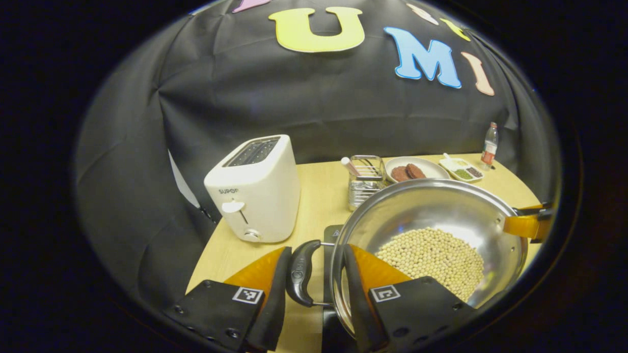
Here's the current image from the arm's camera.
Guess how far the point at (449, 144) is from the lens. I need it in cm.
54.4 cm
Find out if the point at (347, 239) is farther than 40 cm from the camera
No
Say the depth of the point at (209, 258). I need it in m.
0.255 m
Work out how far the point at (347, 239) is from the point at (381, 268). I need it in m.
0.061 m
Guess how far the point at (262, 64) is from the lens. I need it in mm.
386 mm
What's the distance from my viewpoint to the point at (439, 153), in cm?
58.0 cm
